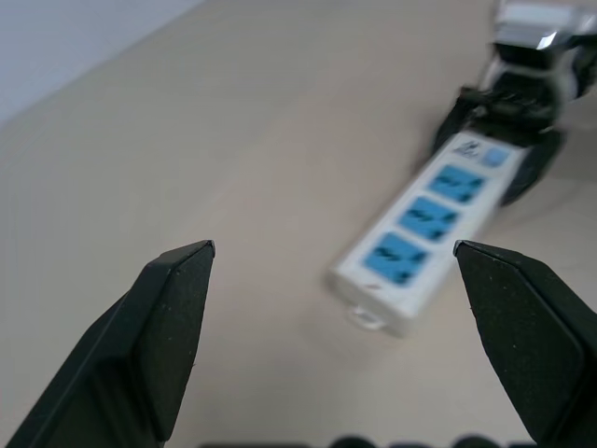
Input: How far does pixel (159, 410) sit from the strip at pixel (420, 219)? Use a full sentence.
Output: The strip at pixel (420, 219) and pixel (159, 410) sit about 22.9 centimeters from each other.
Input: distance from pixel (202, 258) to pixel (512, 163)? Use a full sentence.
Output: As the crow flies, pixel (202, 258) to pixel (512, 163) is 26.9 centimeters.
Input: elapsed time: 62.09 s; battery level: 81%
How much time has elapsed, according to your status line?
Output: The elapsed time is 62.09 s.
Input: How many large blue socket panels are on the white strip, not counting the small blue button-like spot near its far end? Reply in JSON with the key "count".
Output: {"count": 3}
Input: how far past pixel (567, 14) is pixel (9, 110), depth-wise
Use a full sentence.
Output: Pixel (9, 110) sits deeper in the scene than pixel (567, 14), by 26.2 centimeters.
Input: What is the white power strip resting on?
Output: It is resting on a plain, light-coloured surface.
Input: Depth check: which is nearer the camera, the strip at pixel (420, 219) or pixel (159, 410)? Use a full sentence.
Output: Between the strip at pixel (420, 219) and pixel (159, 410), the one more in the foreground is pixel (159, 410).
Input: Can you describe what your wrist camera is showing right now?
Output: A white power strip with blue socket panels lies on a plain light-coloured surface, held at its far end by a black and white gripper, with two dark gripper fingers in the foreground.
